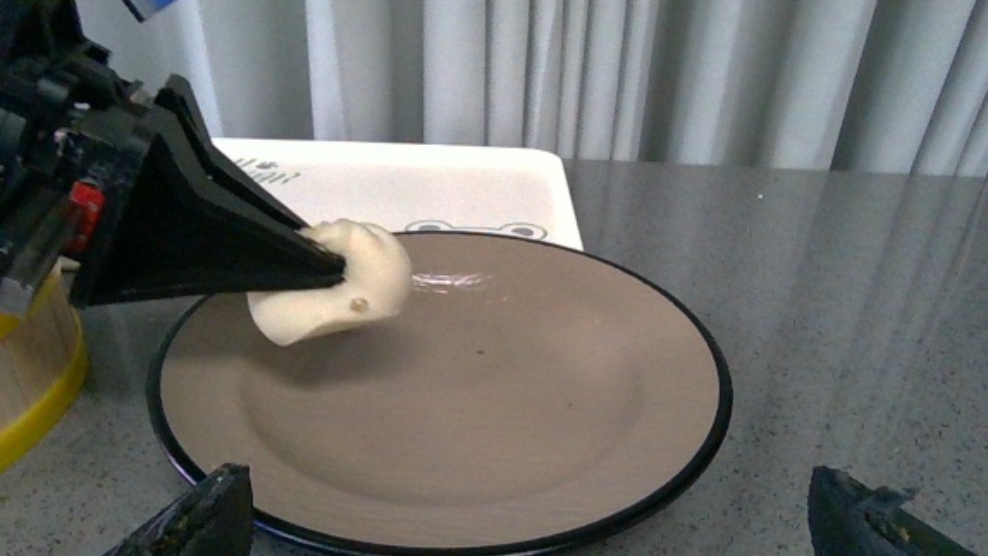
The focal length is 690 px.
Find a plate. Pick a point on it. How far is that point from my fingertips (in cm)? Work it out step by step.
Where the fingertips would meet: at (514, 486), depth ≈ 10.0 cm
Plate: at (541, 400), depth ≈ 29.1 cm
Forward = object depth - fingertip depth = 29.1 - 10.0 = 19.1 cm
Right of the fingertips ≈ 2.6 cm
Down from the fingertips ≈ 0.6 cm
Total distance = √(forward² + right² + down²) = √(19.1² + 2.6² + 0.6²) = 19.3 cm
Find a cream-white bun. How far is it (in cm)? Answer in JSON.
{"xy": [377, 284], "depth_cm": 25.5}
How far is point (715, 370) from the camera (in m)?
0.259
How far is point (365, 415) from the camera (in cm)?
28.8
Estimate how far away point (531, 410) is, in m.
0.287
